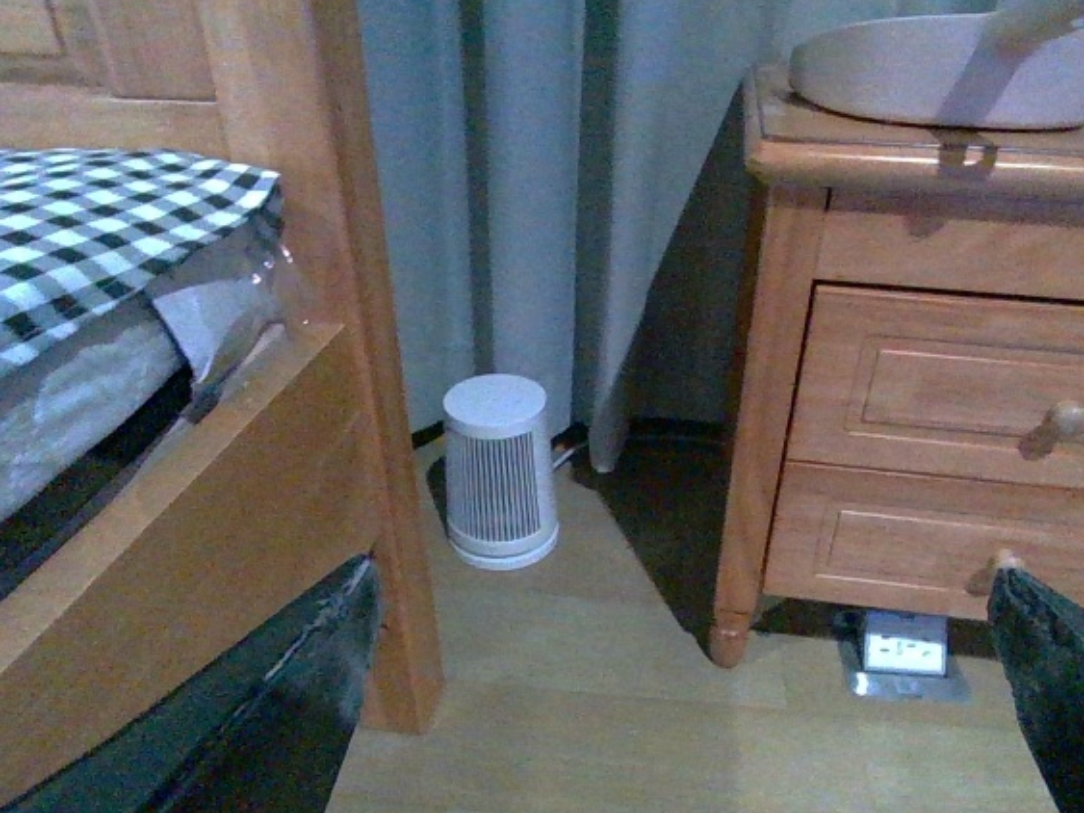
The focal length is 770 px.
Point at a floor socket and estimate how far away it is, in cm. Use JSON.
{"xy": [905, 646], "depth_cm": 73.5}
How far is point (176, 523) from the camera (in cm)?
31.4
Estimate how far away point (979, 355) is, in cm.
53.9
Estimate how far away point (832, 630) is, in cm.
80.1
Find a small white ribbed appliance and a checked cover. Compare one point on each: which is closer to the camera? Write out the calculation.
Small white ribbed appliance: at (501, 471), depth ≈ 81.8 cm
Checked cover: at (106, 226), depth ≈ 32.3 cm
Depths: 32.3 < 81.8
Closer to the camera: checked cover
